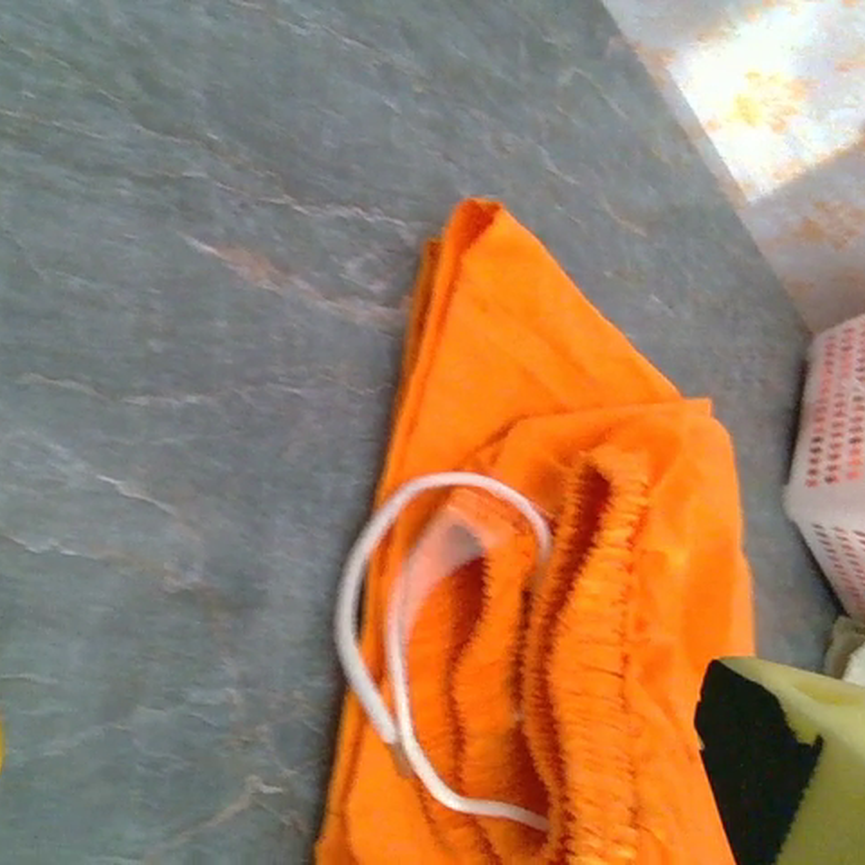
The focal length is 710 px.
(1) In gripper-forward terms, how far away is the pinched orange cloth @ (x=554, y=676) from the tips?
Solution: 119 mm
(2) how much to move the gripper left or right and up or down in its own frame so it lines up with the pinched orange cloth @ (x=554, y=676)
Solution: Right 74 mm, down 113 mm
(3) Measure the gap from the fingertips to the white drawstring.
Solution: 151 mm
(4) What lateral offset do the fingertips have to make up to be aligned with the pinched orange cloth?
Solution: Right 74 mm
